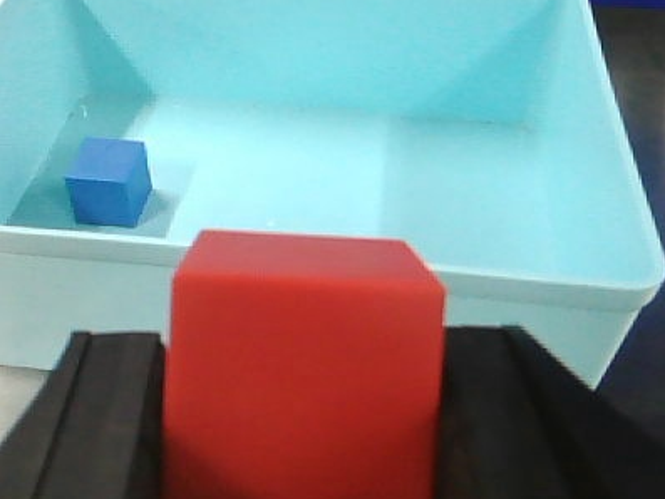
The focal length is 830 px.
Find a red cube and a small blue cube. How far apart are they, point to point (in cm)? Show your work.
Red cube: pixel (309, 397), depth ≈ 10.0 cm
Small blue cube: pixel (106, 183), depth ≈ 43.4 cm
Offset across the image ≈ 10.1 cm
Depth offset = 43.4 − 10.0 = 33.4 cm
Total distance = √(offset across the image² + depth offset²) = √(10.1² + 33.4²) = 34.9 cm
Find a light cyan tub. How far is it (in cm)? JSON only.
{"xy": [327, 180], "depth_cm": 48.3}
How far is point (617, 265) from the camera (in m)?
0.335
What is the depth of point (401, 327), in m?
0.098
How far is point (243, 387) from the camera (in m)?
0.099
